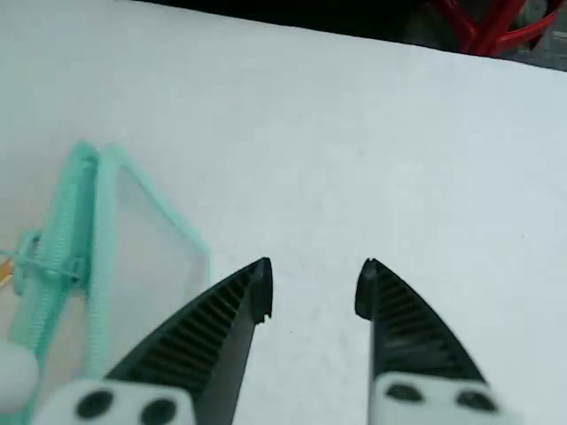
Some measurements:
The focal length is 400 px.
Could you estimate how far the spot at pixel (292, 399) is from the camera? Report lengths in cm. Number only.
32.2
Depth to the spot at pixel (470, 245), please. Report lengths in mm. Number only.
363
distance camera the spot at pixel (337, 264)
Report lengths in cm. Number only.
35.4
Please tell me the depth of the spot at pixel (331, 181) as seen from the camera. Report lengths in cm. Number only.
37.5
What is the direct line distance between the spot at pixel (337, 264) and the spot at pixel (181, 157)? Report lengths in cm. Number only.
17.5
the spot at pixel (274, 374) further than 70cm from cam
No
